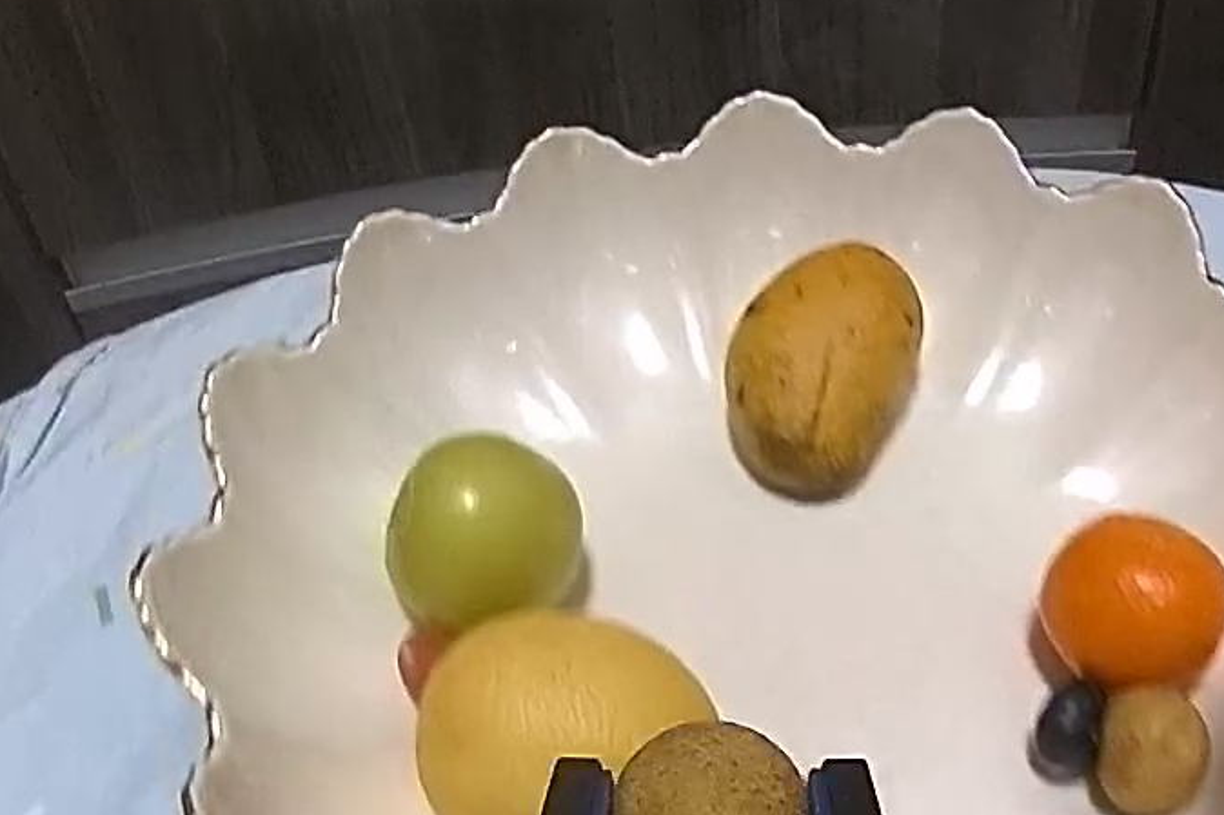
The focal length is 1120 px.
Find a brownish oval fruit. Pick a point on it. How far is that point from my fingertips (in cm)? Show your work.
Where the fingertips would meet: at (705, 800), depth ≈ 13.1 cm
Brownish oval fruit: at (823, 391), depth ≈ 28.8 cm
Ahead = object depth − fingertip depth = 28.8 − 13.1 = 15.7 cm
Right of the fingertips ≈ 3.0 cm
Down from the fingertips ≈ -6.5 cm
Total distance = √(ahead² + right² + down²) = √(15.7² + 3.0² + (-6.5)²) = 17.3 cm
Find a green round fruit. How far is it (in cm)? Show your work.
Pixel: (482, 530)
Opposite edges: (386, 555), (578, 500)
Size in pixels = √((578 − 386)² + (555 − 500)²) = 200 px
True size ≈ 4.7 cm
Depth = focal length × true size ÷ size in pixels = 1120 × 4.7 ÷ 200 = 26.3 cm
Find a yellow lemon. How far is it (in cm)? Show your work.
Pixel: (560, 712)
Opposite edges: (425, 798), (640, 634)
Size in pixels = √((640 − 425)² + (798 − 634)²) = 270 px
True size ≈ 5.3 cm
Depth = focal length × true size ÷ size in pixels = 1120 × 5.3 ÷ 270 = 22.0 cm
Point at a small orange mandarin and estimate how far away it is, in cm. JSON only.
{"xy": [1135, 599], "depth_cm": 23.2}
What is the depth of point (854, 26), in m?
0.491
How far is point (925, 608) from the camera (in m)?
0.277
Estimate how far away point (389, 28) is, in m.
0.459
